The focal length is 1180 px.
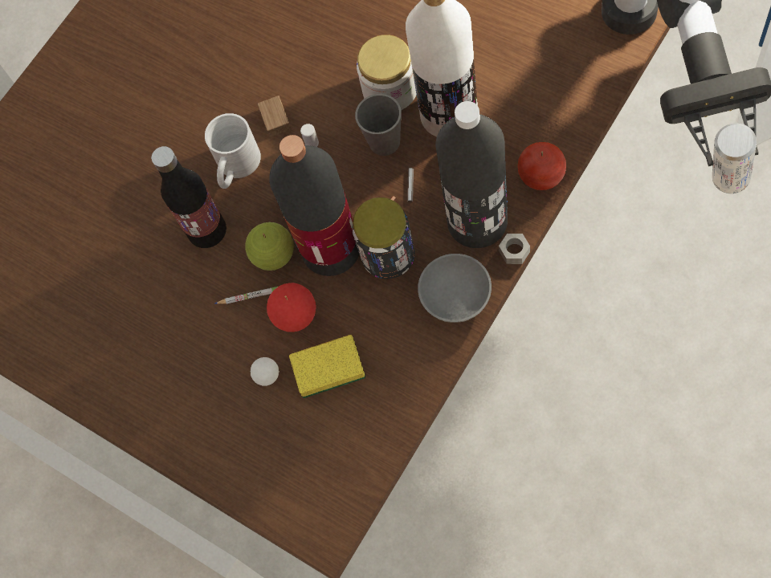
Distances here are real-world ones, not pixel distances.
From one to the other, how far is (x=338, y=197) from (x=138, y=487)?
1272 millimetres

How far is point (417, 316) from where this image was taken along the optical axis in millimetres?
1677

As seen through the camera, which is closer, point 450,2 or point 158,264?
point 450,2

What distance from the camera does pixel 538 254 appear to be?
2.681 metres

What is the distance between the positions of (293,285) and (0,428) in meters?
0.562

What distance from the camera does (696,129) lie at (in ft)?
5.315

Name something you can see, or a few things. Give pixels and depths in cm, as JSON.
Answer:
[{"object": "ball", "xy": [264, 371], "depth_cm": 163.1}, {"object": "bowl", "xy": [454, 287], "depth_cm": 168.3}]

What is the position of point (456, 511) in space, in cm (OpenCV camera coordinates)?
(15.0, 46.9, 248.4)

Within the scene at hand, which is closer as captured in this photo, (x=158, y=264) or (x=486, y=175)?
(x=486, y=175)

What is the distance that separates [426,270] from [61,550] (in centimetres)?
130.4

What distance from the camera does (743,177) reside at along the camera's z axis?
62.84 inches

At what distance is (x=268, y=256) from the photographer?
5.505 ft

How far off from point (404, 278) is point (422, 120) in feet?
0.823

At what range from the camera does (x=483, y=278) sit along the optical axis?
1667 mm

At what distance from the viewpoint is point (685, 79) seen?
2.807 meters

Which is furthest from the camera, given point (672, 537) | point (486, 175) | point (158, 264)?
point (672, 537)

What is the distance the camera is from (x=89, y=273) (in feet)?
5.779

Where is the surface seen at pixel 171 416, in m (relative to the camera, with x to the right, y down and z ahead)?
(-0.301, 0.179, 1.662)
